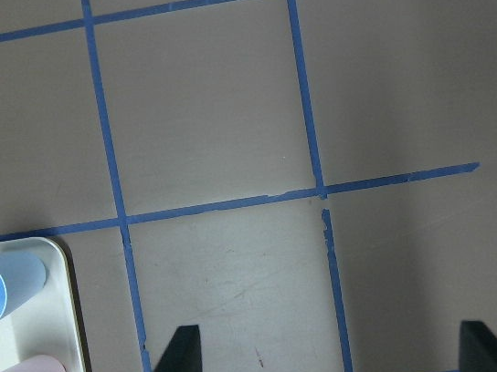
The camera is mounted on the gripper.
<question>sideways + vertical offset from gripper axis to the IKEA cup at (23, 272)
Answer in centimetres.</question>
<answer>Shift 31.3 centimetres left and 7.7 centimetres down.</answer>
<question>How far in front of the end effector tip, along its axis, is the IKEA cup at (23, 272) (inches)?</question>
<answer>Estimated 11.6 inches.</answer>
